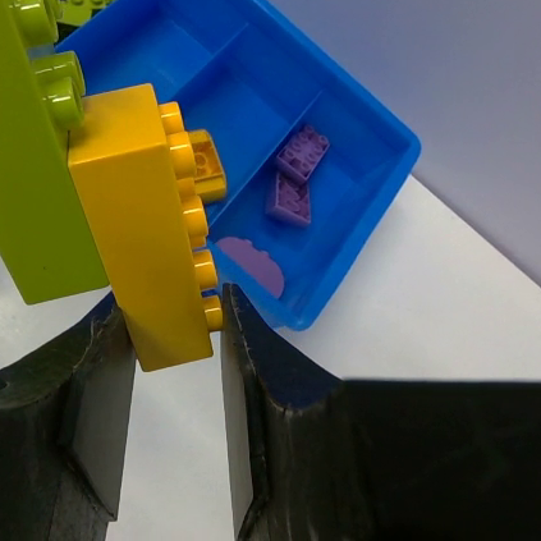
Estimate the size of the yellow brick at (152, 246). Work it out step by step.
Actual span ~ 6.9 cm
Endpoints: (114, 92), (181, 363)
Span in the image = sqrt((181 - 114)**2 + (363 - 92)**2) = 279 px
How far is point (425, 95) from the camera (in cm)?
43.1
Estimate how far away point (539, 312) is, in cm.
49.7
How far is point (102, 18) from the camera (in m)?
0.382
